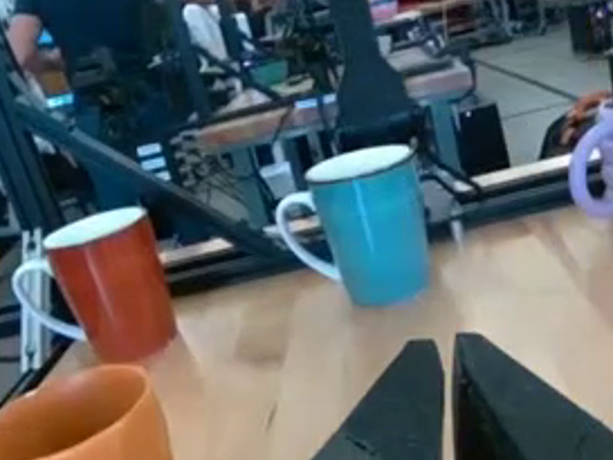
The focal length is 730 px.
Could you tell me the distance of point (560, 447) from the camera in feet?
0.231

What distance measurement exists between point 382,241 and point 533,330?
0.153 meters

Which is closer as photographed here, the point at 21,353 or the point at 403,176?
the point at 403,176

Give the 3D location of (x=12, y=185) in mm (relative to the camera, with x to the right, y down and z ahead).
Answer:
(-302, -45, 782)

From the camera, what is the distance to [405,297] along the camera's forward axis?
63.6cm

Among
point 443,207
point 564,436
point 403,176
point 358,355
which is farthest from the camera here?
point 443,207

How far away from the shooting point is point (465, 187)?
0.804 metres

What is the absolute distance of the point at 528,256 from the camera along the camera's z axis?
2.139ft

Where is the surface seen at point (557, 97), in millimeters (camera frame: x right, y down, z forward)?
(1368, -717, 3887)

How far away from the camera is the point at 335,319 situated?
0.631 metres

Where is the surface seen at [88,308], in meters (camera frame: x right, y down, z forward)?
(-0.190, 0.070, 0.655)

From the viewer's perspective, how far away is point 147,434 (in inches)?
13.68

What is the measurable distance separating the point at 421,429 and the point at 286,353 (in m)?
0.524

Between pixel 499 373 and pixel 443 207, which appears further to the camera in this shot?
pixel 443 207

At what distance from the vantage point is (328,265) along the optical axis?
697mm

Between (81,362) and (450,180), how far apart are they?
0.428 metres

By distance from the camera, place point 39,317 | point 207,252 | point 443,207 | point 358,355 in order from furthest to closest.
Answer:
point 207,252 > point 443,207 > point 39,317 > point 358,355

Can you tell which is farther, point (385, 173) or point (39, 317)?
point (39, 317)

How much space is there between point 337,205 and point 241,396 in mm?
176

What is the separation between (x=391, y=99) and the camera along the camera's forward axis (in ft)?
2.340

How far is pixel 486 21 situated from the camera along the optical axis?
15.848 ft

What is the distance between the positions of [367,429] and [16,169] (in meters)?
0.768

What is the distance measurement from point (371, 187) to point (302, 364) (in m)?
0.155
